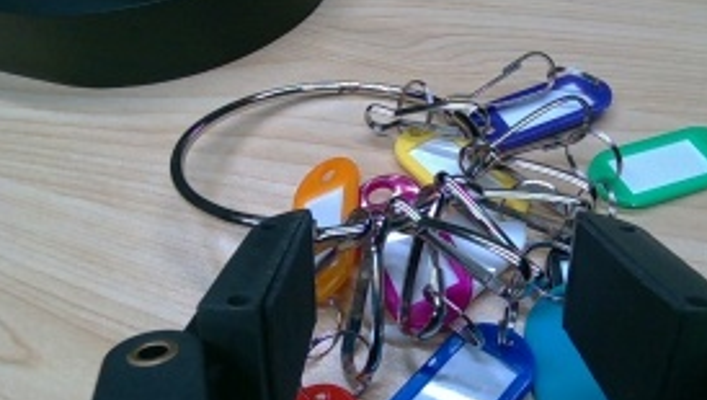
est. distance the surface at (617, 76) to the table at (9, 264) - 20.0 cm
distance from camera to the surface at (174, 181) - 16.9 cm
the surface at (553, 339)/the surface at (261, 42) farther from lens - The surface at (261, 42)
